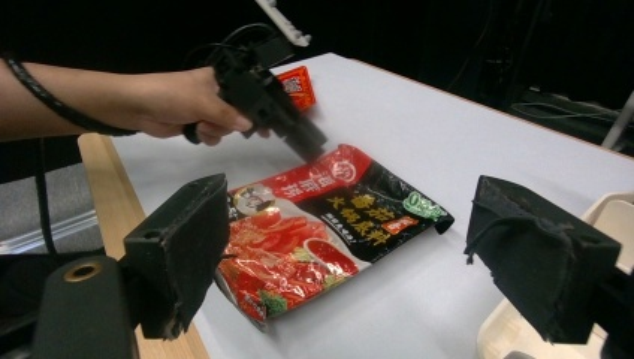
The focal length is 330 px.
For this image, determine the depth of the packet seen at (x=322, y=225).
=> 29.1 cm
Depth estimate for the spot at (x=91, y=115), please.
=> 31.7 cm
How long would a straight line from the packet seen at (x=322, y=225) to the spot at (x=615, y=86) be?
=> 219.9 cm
